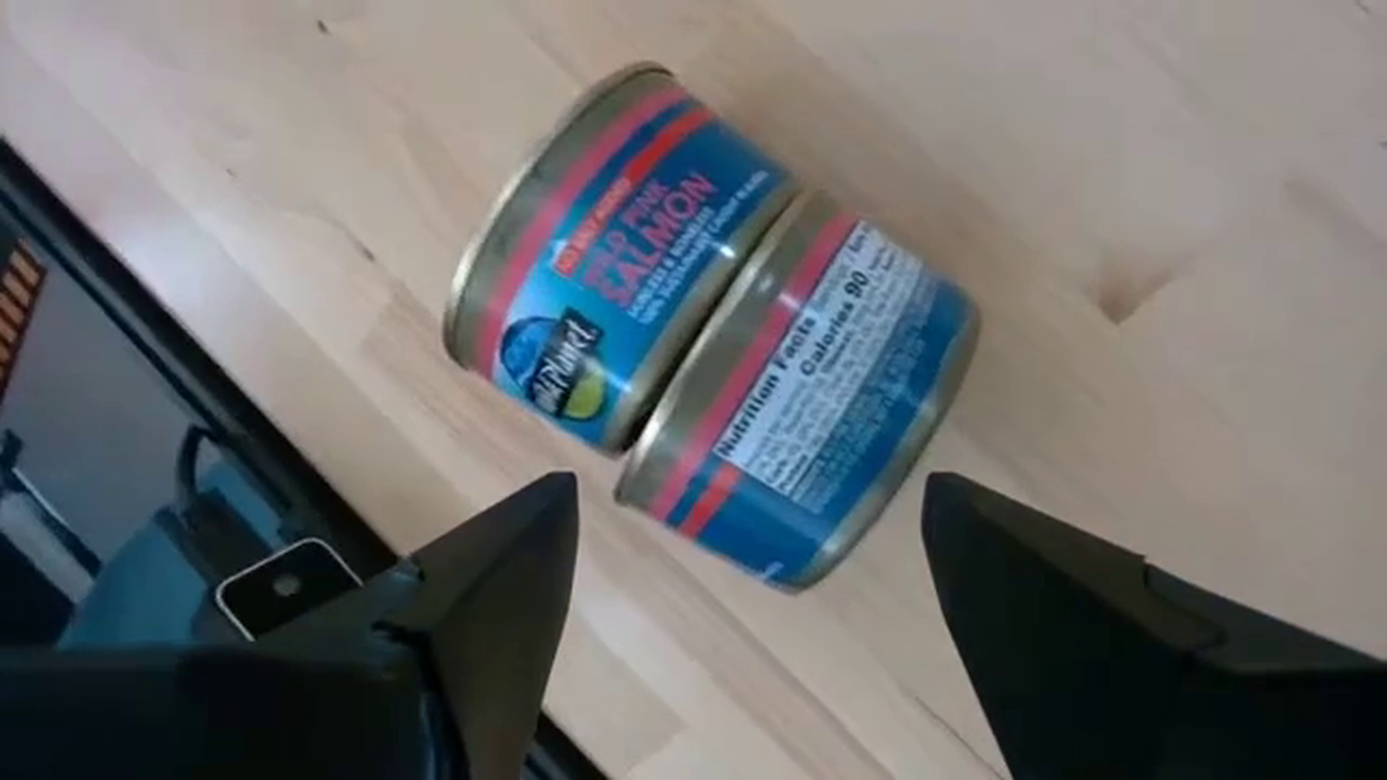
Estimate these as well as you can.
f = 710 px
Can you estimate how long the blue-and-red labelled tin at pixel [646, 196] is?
I make the blue-and-red labelled tin at pixel [646, 196] about 0.07 m.
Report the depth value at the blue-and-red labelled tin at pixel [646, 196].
I'd estimate 0.13 m.
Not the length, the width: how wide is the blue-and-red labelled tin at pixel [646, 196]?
It's about 0.04 m across.
